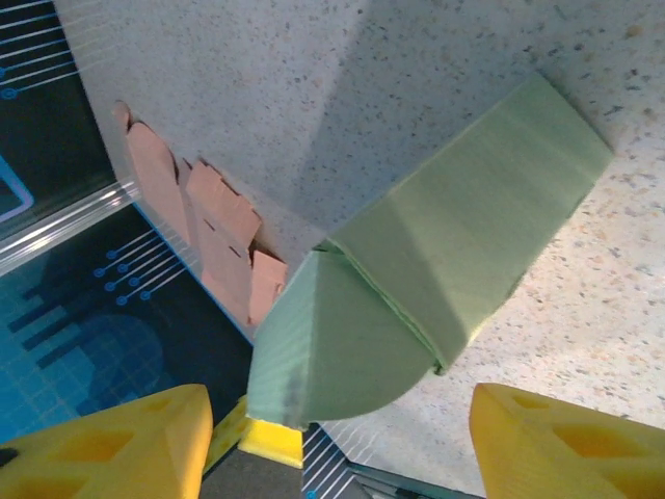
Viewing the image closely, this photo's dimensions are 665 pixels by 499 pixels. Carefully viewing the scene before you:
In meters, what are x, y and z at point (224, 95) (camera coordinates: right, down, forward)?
(-0.080, -0.117, 0.299)

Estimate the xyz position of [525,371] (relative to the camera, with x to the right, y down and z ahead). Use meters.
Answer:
(0.111, 0.068, 0.234)

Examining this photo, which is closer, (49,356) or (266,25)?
(266,25)

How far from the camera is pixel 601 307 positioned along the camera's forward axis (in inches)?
6.79

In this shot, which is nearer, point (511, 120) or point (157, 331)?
point (511, 120)

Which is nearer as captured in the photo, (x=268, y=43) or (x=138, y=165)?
(x=268, y=43)

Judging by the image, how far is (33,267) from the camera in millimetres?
768

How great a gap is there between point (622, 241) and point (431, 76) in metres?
0.098

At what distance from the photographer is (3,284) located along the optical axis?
743mm

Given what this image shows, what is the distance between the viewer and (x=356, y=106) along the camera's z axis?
208 mm

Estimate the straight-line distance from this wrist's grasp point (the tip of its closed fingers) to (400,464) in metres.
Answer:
0.500

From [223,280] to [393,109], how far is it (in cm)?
41.1

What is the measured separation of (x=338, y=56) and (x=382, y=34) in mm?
31

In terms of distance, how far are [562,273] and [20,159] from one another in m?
0.758

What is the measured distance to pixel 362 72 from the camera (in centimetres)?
19.3

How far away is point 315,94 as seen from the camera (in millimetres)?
226

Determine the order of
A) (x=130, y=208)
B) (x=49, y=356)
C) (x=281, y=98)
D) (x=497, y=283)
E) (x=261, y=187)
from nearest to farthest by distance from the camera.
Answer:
(x=497, y=283) → (x=281, y=98) → (x=261, y=187) → (x=49, y=356) → (x=130, y=208)

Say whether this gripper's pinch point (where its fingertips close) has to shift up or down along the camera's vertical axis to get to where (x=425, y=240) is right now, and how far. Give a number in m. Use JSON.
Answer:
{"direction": "up", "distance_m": 0.038}

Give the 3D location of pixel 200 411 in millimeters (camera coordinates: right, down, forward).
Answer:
(-29, 34, 87)

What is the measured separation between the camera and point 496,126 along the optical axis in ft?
0.400

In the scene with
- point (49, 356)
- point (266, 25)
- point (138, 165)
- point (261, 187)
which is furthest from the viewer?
point (49, 356)

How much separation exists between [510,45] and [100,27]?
0.424 m

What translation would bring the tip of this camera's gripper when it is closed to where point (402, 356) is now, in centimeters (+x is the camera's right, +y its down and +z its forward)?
(1.4, -1.1, 0.1)

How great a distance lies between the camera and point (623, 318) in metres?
0.168

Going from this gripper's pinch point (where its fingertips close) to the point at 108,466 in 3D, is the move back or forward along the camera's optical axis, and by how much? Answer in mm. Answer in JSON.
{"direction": "back", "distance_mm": 34}

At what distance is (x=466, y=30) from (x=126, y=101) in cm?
45.4

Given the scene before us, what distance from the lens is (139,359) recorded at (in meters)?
0.765
